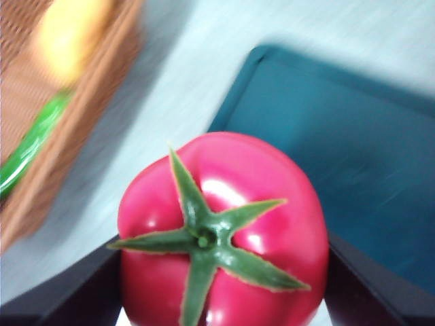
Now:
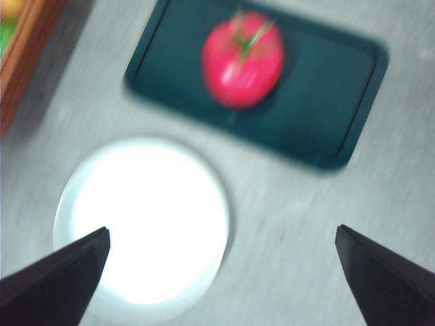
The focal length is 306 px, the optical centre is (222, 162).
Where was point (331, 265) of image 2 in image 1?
out of view
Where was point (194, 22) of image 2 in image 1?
[275, 106]
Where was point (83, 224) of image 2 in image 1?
out of view
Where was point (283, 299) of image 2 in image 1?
out of view
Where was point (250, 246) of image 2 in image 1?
out of view
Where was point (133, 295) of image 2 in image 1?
out of view
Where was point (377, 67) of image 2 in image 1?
out of view
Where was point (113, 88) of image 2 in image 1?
hidden
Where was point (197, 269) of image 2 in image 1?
out of view
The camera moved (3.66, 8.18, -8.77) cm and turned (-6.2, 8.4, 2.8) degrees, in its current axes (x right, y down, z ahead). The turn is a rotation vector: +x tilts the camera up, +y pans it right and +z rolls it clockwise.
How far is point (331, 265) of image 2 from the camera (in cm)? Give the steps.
Match in image 1: out of view, so can't triangulate
Depth by eye: about 31.8 cm
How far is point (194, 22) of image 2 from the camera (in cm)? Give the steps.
Match in image 1: (275, 106)
Lens distortion: small
Corrected for the turn = (275, 106) rotated by (6.2, -8.4, -2.8) degrees = (227, 70)
Parallax in y = 70 - 22 = 48 px
Pixels from centre = 70 - 162 = -92 px
Depth = (focal length * move down - pixels from centre * move ahead) / parallax = (306 * 8.18 - (-92) * (-8.77)) / 48 = (2503.08 - 806.84) / 48 = 1696.24 / 48 = 35.3 cm
